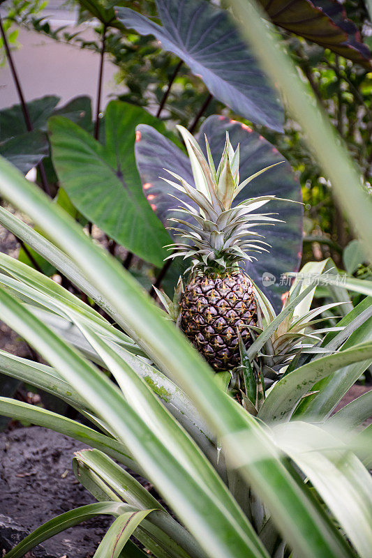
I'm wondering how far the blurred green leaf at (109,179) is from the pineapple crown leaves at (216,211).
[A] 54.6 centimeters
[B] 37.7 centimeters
B
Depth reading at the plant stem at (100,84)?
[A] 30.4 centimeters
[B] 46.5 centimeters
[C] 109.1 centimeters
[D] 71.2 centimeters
C
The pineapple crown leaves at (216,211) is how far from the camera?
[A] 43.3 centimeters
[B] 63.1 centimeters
B
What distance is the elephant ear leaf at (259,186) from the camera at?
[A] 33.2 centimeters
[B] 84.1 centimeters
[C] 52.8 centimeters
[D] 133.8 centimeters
B
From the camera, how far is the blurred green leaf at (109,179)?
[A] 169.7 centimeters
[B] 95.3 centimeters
B
